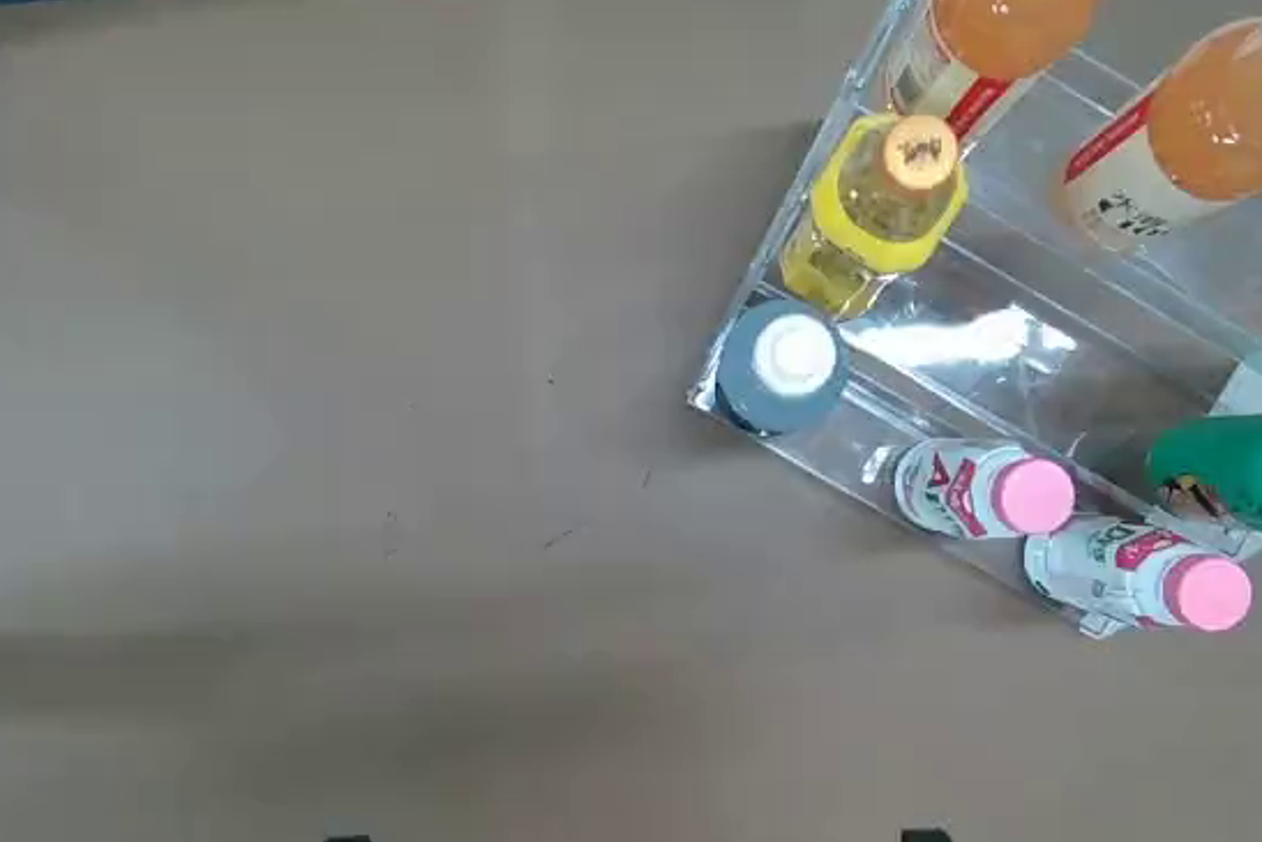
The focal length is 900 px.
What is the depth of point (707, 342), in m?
0.648
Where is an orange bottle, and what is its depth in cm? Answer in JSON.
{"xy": [1249, 107], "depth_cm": 30.9}
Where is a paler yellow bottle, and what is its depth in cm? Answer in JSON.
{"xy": [889, 192], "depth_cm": 35.0}
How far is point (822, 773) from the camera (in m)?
0.674
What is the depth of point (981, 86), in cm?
36.5
